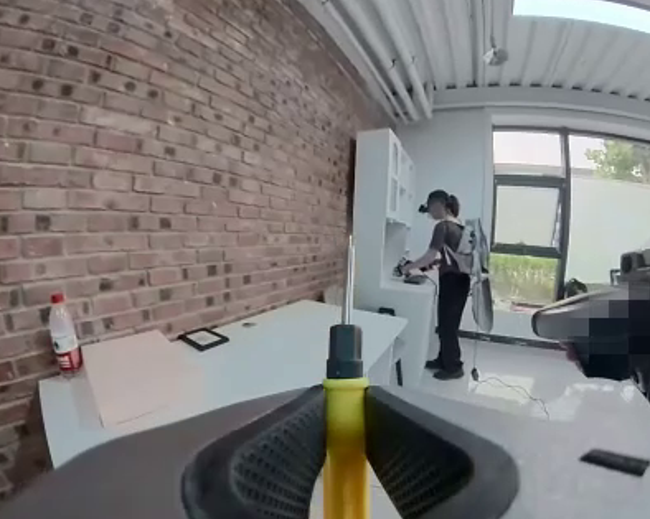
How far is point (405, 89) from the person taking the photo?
1.998m

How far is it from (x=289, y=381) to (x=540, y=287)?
3282 millimetres

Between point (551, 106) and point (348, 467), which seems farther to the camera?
point (551, 106)

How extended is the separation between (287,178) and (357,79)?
1.309 metres

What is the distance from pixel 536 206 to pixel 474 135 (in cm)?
115.9

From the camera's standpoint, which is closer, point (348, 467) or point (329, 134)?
point (348, 467)

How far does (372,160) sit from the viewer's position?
66.40 inches

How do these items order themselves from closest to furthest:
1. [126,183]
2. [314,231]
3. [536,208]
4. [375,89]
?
[126,183], [314,231], [375,89], [536,208]

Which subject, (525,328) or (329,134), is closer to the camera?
(329,134)

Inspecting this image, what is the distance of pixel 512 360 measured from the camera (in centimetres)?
201.1

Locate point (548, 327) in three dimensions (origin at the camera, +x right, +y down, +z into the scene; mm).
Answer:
(192, 59, 164)

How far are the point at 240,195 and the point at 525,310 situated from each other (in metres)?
3.162

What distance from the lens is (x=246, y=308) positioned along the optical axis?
1079 mm

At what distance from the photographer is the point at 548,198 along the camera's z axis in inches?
90.36

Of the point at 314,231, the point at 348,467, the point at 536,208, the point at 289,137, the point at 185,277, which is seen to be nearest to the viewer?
the point at 348,467

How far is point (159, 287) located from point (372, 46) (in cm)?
199.3

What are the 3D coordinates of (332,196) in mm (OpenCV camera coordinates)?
(48, -422, 1639)

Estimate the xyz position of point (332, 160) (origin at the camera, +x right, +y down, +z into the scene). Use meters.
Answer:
(0.045, -0.664, 1.598)

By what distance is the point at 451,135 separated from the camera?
253.4 centimetres

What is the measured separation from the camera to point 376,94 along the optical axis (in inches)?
85.82

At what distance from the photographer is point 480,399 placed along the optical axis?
1.486 metres

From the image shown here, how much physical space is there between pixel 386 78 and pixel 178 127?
6.509ft

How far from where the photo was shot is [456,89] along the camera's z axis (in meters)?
2.339
